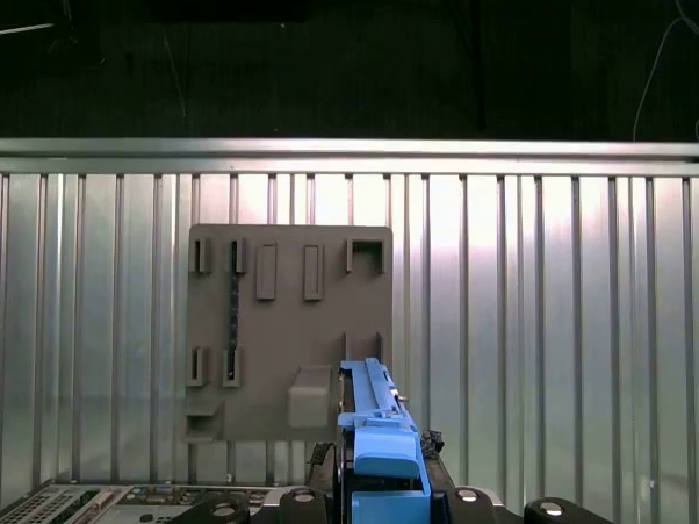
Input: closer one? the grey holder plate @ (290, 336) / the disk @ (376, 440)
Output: disk
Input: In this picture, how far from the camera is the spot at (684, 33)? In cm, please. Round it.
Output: 135
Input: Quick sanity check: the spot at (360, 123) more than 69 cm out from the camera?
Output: yes
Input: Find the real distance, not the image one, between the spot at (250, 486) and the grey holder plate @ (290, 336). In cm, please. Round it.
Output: 16
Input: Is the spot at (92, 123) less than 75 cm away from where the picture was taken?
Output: no
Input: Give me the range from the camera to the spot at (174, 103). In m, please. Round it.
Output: 1.29
